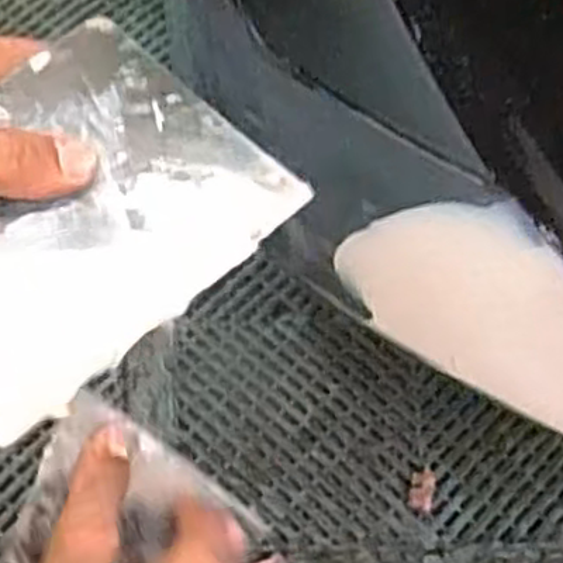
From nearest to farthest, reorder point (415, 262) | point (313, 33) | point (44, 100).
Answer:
1. point (44, 100)
2. point (313, 33)
3. point (415, 262)

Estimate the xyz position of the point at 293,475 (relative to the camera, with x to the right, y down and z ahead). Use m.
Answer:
(0.010, 0.157, 0.768)

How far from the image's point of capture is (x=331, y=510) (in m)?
0.75

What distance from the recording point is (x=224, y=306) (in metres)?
0.84

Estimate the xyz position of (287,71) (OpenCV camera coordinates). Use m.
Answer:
(0.003, -0.092, 0.440)

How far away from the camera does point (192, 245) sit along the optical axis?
343 millimetres

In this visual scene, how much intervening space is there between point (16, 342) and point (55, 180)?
0.06 m

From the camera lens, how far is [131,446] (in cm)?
35.8

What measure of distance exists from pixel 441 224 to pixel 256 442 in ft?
1.20

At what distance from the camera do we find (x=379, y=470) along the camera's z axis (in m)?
0.77

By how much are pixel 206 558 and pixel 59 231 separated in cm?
12.5

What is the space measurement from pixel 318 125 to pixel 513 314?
0.437 feet

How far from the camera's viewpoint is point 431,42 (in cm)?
43.2

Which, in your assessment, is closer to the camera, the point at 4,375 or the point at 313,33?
the point at 4,375

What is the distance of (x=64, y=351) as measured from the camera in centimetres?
31.3

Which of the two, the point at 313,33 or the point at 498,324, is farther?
the point at 498,324

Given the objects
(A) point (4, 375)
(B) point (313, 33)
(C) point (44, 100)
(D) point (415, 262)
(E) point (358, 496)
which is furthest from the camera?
(E) point (358, 496)

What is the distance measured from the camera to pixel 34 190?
324mm

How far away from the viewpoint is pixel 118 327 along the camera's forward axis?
0.32 m

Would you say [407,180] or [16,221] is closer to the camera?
[16,221]

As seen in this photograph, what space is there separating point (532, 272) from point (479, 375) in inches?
2.41

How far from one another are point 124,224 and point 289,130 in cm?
13.2

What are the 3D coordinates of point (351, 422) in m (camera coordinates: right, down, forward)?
(0.058, 0.117, 0.790)
